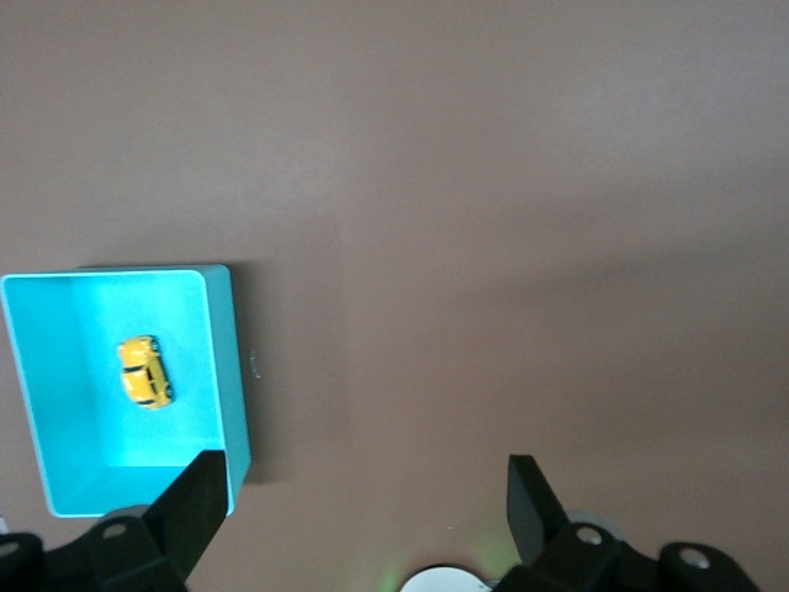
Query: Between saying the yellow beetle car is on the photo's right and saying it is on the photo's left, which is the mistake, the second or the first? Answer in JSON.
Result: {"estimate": "the first"}
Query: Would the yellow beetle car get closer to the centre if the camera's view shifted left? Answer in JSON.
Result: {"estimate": "yes"}
